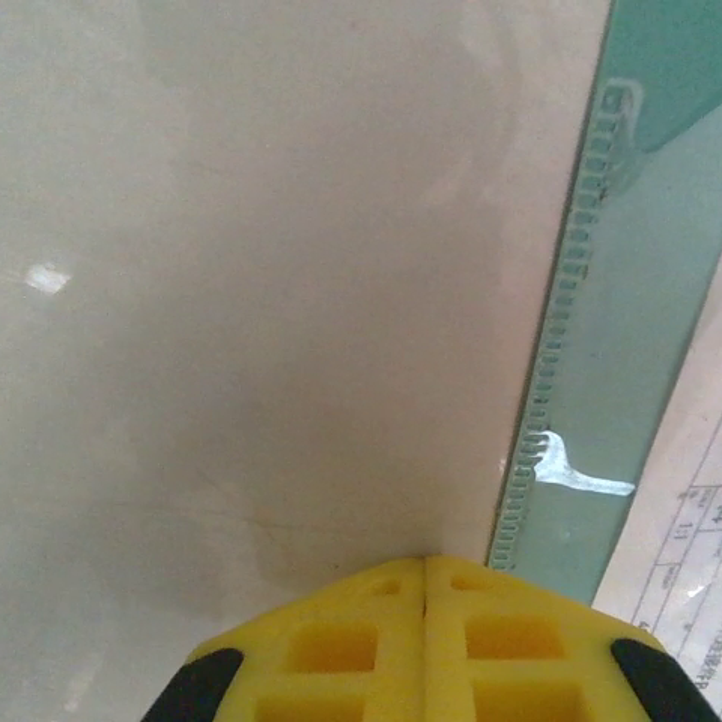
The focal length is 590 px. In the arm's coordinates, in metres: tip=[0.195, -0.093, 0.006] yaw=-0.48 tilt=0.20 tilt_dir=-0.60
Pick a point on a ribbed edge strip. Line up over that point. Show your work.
Ribbed edge strip: at (555, 361)
Where the gripper would land: (427, 580)
Gap right in the picture ~ 0.015 m
Gap up in the picture ~ 0.040 m
Picture right, in the arm's axes = (cos(yaw), sin(yaw)) = (cos(-0.48), sin(-0.48)) = (0.887, -0.462)
Picture up, in the arm's axes = (-sin(yaw), cos(yaw)) = (0.462, 0.887)
Move = gap right * picture right + gap up * picture up = 0.015 * (0.887, -0.462) + 0.040 * (0.462, 0.887) = (0.032, 0.029) m
Goal = tip + move = (0.195, -0.093) + (0.032, 0.029) = (0.227, -0.064) m
Distance to move = sqrt(0.032**2 + 0.029**2) = 0.043 m
Lined up already (within 0.02 m)? 0.043 >= 0.02, so no
